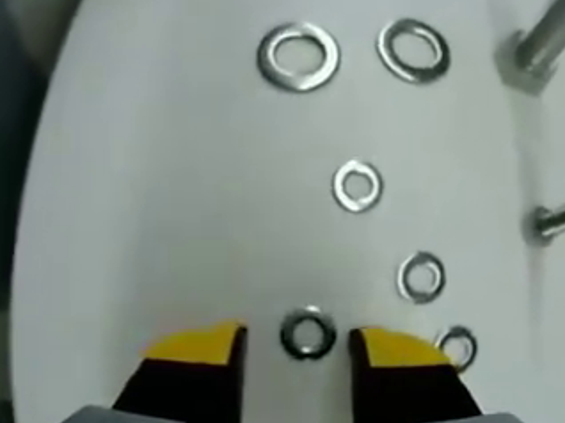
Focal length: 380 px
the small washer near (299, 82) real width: 3.5 centimetres
